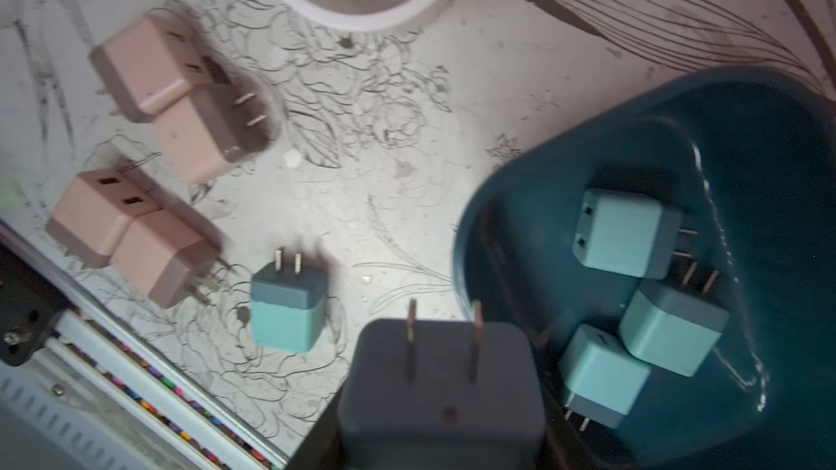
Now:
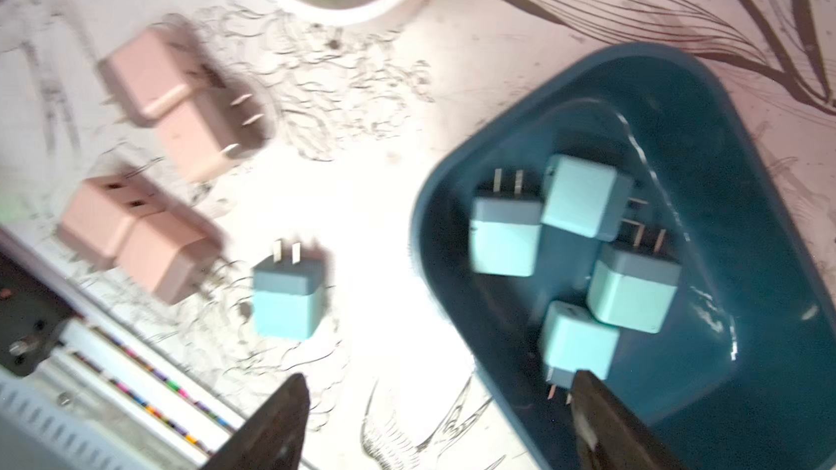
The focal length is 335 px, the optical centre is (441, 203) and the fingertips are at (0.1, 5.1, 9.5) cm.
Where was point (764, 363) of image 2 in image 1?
[792, 419]
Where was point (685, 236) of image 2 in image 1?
[734, 280]
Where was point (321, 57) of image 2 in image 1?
[331, 56]
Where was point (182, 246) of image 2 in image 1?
[179, 249]
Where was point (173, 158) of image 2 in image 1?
[170, 156]
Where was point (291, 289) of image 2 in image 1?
[290, 302]
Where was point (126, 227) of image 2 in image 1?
[121, 225]
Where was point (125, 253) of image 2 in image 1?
[119, 252]
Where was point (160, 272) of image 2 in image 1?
[156, 275]
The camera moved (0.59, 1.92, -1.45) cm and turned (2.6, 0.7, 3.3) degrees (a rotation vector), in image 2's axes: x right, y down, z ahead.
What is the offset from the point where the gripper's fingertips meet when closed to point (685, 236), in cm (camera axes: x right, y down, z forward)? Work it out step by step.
In image 1: (734, 280)
Lens distortion: small, but non-square pixels can throw off triangulation
Depth ≈ 22.5 cm
Right of the camera = (x − centre x) × depth ÷ focal length = (685 − 441) × 22.5 ÷ 335 = 16.4 cm
Down from the camera = (y − centre y) × depth ÷ focal length = (236 − 203) × 22.5 ÷ 335 = 2.2 cm
Offset = (right, down, depth) − fingertips = (16.4, 2.2, 22.5) − (0.1, 5.1, 9.5) = (16.3, -2.9, 13.0) cm
Between the fingers? no
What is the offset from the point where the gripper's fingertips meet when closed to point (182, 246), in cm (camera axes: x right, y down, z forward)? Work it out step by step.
In image 1: (179, 249)
Lens distortion: small
With the camera's turn undone = (179, 249) rotated by (-2.6, -0.7, -3.3) degrees = (174, 281)
Parallax in y = 281 − 246 = 35 px
Pixels from centre = 281 − 203 = 78 px
Depth = (focal length × move down − pixels from centre × move ahead) ÷ parallax = (335 × 1.92 − 78 × (-1.45)) ÷ 35 = (643.2 − (-113.1)) ÷ 35 = 756.3 ÷ 35 = 21.6 cm
Right of the camera ≈ -16.7 cm
Down from the camera ≈ 2.6 cm
Offset = (right, down, depth) − fingertips = (-16.7, 2.6, 21.6) − (0.1, 5.1, 9.5) = (-16.8, -2.5, 12.1) cm
Between the fingers? no
